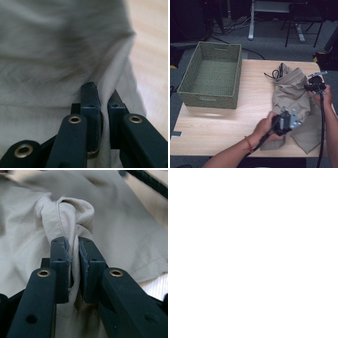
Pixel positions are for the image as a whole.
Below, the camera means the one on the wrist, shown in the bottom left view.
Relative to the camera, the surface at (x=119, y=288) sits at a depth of 6.7 cm.
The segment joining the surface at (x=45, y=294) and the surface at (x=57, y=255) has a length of 3.2 cm.
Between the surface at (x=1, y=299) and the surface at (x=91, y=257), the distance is 5.1 cm.
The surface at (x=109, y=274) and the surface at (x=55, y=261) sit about 2.9 cm from each other.
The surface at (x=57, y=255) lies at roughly 8.7 cm from the camera.
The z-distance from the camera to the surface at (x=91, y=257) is 8.7 cm.
